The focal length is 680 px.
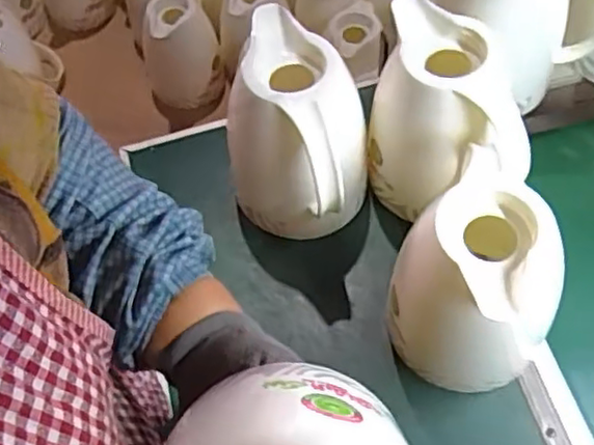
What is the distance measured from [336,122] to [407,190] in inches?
4.40

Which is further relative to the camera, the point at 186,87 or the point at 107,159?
the point at 186,87

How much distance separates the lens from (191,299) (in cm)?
44.1

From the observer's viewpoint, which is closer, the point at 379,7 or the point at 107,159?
the point at 107,159

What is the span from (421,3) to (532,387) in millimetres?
375

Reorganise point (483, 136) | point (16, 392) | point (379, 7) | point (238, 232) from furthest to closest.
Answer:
point (379, 7) > point (238, 232) > point (483, 136) > point (16, 392)

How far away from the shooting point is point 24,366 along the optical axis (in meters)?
0.28

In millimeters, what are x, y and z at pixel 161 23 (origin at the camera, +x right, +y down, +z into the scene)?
(-242, -356, 1214)

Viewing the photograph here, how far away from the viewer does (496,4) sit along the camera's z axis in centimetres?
69.2

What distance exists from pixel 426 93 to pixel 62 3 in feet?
3.57

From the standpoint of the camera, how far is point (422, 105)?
617 millimetres

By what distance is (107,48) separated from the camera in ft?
4.70

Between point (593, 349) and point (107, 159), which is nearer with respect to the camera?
point (107, 159)

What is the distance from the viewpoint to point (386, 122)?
2.181 ft

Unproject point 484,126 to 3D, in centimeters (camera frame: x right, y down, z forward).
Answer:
(16.2, -8.4, 59.2)

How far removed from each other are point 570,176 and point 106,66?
3.293 feet

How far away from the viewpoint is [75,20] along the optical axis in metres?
1.43

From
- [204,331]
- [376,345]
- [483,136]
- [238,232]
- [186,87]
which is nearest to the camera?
[204,331]

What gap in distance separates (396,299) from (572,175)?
31.2 centimetres

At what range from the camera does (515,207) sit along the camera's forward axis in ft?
1.74

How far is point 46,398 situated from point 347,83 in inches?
17.58

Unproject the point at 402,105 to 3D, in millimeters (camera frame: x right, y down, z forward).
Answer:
(98, -109, 636)

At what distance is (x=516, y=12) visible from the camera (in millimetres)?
696
